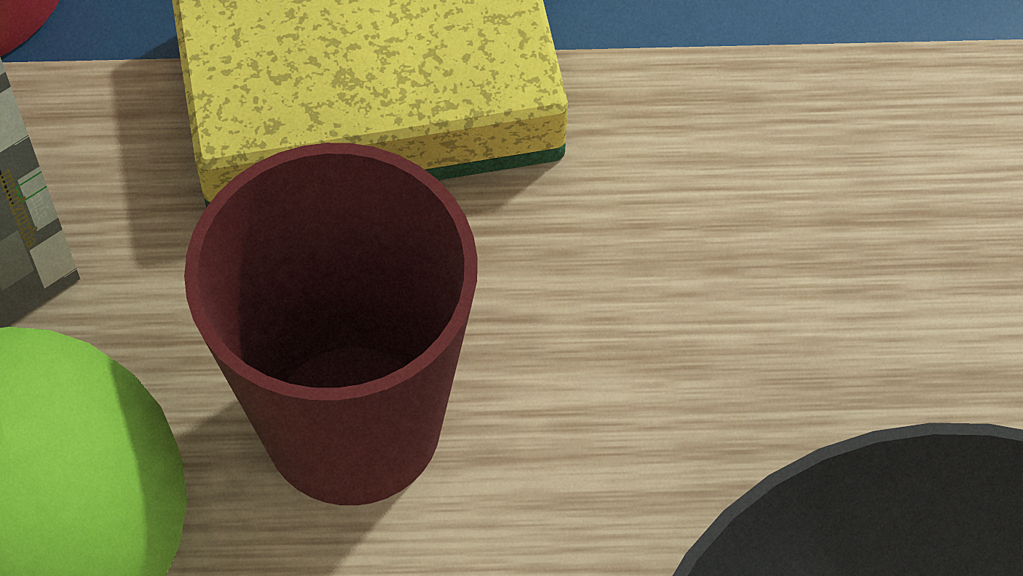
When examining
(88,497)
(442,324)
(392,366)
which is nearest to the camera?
(88,497)

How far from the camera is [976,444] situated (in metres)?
0.499

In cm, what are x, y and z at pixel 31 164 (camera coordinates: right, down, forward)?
(-11.8, -3.0, 51.6)

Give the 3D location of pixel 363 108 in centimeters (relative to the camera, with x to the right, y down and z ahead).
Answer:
(-4.0, -4.8, 56.6)

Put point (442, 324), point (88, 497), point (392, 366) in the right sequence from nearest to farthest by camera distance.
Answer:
1. point (88, 497)
2. point (442, 324)
3. point (392, 366)

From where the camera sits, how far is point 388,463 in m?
0.515

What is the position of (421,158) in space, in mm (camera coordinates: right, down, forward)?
(-25, -35, 575)

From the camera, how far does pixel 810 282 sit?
0.574 m

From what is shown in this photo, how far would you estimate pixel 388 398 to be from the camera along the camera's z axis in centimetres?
46.9

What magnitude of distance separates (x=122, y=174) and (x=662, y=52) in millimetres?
158

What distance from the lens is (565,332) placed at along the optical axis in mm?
566

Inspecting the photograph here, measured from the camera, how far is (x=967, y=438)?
0.498 m

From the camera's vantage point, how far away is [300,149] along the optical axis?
0.492 metres

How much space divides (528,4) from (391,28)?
3.9 centimetres

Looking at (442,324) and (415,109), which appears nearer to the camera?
(442,324)

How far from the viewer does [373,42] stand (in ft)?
1.891

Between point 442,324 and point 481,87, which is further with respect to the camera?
point 481,87

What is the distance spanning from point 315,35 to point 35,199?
0.094 metres

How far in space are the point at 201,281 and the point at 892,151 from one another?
21.5cm

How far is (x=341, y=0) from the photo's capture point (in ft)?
1.913

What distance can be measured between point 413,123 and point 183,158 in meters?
0.071

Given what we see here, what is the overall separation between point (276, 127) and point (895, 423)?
7.18 inches

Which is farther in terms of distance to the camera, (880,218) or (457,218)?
(880,218)
